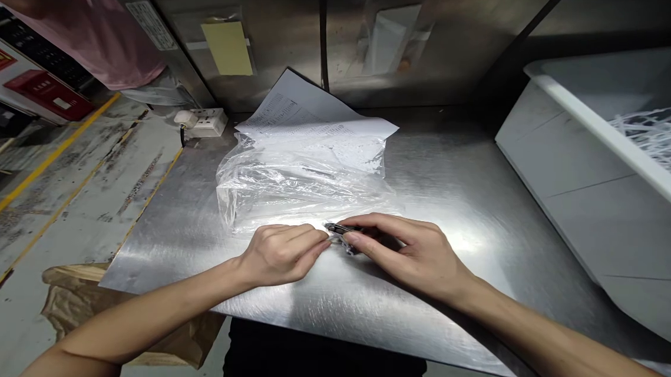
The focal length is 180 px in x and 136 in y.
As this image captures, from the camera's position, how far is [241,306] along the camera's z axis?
0.221m

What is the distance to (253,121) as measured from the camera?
0.423m

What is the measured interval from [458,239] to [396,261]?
0.158 meters

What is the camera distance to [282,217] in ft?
0.967

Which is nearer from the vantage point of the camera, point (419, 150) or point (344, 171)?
point (344, 171)

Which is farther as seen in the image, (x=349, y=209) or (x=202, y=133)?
(x=202, y=133)

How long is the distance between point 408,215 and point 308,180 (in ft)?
0.571

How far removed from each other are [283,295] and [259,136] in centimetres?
39.6

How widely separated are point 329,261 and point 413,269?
0.123 meters

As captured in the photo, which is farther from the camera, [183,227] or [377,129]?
[377,129]

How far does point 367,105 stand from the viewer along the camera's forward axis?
444 mm

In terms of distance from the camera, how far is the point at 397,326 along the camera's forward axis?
0.242 meters

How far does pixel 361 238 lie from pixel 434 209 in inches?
6.68

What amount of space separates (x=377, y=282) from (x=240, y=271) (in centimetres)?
18.2

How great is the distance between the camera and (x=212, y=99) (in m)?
0.371

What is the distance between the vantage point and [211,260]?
251 mm

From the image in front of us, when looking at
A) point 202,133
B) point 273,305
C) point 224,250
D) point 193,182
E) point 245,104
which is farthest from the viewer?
point 245,104

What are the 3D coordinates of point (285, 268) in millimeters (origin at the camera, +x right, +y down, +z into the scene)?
(-57, 123, 199)

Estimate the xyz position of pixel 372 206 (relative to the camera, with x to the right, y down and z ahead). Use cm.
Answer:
(5.2, 3.8, 31.2)

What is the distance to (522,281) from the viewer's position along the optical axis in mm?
294

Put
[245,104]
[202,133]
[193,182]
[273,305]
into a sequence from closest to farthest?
[273,305] → [193,182] → [202,133] → [245,104]

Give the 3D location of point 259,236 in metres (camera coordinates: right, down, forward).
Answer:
(-0.097, 0.084, 0.218)

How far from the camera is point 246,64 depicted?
31.1 centimetres
